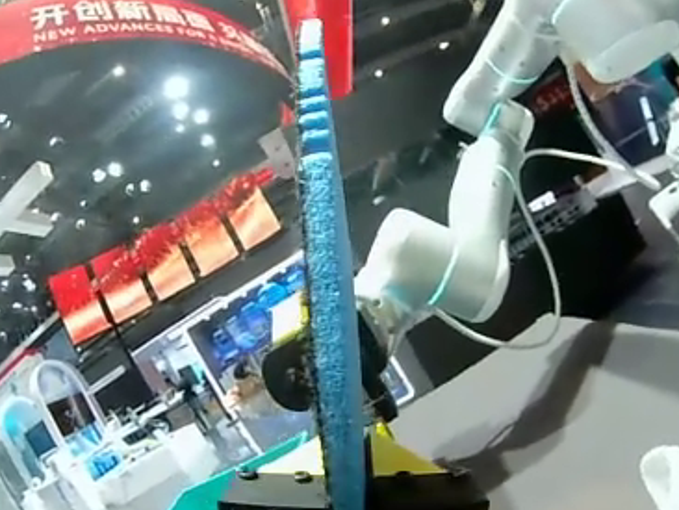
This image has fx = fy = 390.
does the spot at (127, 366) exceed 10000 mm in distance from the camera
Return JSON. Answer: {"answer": false}
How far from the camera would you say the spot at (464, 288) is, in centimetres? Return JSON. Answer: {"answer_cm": 45.9}
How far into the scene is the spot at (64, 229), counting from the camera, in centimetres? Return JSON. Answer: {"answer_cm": 571.6}
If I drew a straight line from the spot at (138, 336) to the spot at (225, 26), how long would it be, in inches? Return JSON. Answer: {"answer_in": 203.9}
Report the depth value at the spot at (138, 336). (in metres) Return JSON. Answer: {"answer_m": 6.236}
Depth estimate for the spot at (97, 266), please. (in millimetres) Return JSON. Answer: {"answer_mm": 6346}
